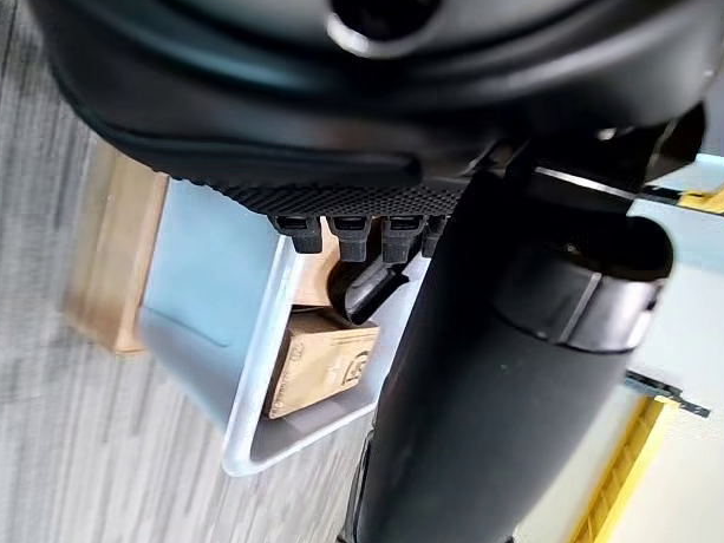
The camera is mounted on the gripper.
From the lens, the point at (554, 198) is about 51 mm away.
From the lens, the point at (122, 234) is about 618 mm away.
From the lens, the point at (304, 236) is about 148 mm away.
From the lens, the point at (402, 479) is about 68 mm away.
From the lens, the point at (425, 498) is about 66 mm away.
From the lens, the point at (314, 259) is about 552 mm away.
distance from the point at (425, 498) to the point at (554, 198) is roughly 58 mm
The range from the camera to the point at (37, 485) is 681 mm.
